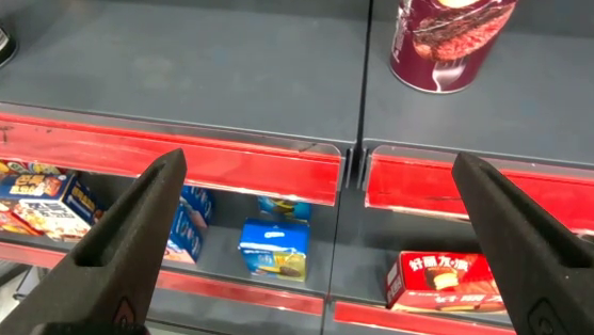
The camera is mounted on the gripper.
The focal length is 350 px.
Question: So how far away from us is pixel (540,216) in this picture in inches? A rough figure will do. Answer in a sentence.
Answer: In this image, the depth of pixel (540,216) is roughly 3 inches.

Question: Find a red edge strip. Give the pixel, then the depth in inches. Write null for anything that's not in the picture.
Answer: (224,156), 10 inches

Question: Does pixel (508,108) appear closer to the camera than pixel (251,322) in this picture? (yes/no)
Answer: yes

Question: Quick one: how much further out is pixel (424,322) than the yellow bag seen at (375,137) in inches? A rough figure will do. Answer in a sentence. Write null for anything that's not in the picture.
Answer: null

